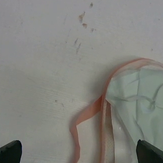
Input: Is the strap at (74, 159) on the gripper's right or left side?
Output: left
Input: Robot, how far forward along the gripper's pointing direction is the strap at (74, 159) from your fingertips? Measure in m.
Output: 0.065
